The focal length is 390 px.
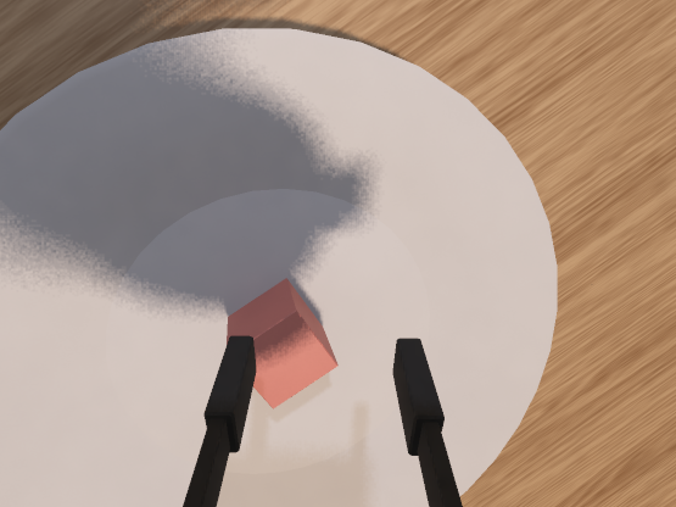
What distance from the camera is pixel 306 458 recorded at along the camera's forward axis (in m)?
0.204

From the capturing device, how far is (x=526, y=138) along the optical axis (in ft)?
0.585

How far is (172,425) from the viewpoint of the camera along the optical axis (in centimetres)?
17.8

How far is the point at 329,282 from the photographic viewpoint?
0.174 metres

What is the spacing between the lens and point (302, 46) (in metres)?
0.123

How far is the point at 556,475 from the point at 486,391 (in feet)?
0.389

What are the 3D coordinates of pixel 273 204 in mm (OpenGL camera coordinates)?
(-27, 20, -156)

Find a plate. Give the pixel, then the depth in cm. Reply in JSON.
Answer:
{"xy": [191, 229], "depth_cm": 15.1}

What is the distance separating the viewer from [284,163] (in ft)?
0.487

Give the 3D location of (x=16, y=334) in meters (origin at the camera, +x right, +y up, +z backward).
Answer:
(-0.120, -0.030, -0.139)

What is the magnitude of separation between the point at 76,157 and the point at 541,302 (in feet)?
0.648

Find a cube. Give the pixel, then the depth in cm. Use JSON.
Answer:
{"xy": [283, 343], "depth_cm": 14.3}

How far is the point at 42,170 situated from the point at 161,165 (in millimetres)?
36

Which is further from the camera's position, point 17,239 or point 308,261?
point 308,261

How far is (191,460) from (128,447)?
1.18 inches

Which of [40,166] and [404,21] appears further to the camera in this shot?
[404,21]

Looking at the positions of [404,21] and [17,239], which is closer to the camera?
[17,239]

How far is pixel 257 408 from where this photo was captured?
18.7cm

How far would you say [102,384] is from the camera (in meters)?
0.162
